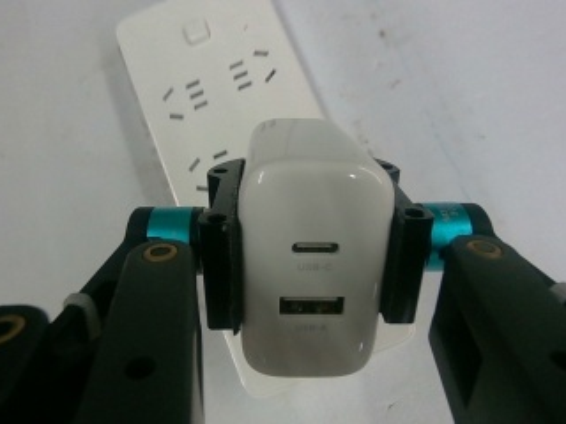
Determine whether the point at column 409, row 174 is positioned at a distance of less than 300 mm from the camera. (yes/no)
yes
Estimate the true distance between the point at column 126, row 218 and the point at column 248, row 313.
156 mm
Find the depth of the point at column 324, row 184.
82 mm
